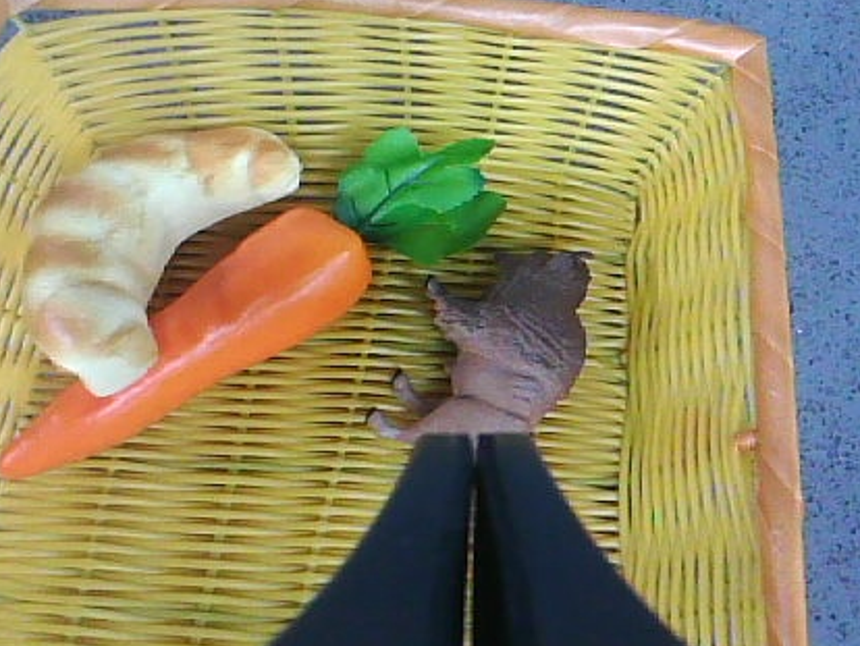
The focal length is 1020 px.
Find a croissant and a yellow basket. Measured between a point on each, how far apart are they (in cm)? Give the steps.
Croissant: pixel (113, 221), depth ≈ 34.2 cm
Yellow basket: pixel (11, 628), depth ≈ 33.4 cm
Offset in the image plane ≈ 13.5 cm
Depth offset = 34.2 - 33.4 = 0.8 cm
Straight-line distance = √(offset in the image plane² + depth offset²) = √(13.5² + 0.8²) = 13.5 cm
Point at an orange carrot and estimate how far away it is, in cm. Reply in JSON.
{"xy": [287, 283], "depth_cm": 34.9}
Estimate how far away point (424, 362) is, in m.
0.38
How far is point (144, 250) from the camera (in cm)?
34.5
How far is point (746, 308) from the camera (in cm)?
33.4
